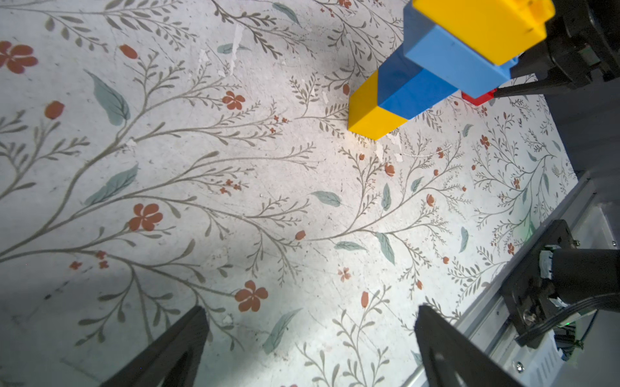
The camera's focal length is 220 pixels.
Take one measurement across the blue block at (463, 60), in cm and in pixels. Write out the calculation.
Real span ≈ 6.5 cm
Endpoints: (404, 30), (504, 82)
Span in pixels = √((504 − 404)² + (82 − 30)²) = 113 px
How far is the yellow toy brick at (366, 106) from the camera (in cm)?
17.8
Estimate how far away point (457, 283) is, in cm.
21.7
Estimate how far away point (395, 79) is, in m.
0.149
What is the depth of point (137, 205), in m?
0.119
